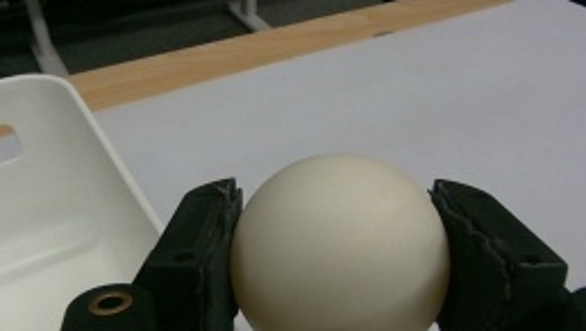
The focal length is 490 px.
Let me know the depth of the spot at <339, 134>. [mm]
Roughly 379 mm
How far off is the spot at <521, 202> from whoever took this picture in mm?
Roughly 336 mm
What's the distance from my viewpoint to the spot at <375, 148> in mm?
Roughly 371 mm
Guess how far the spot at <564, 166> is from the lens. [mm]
Roughly 372 mm
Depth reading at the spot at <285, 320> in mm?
Roughly 81 mm
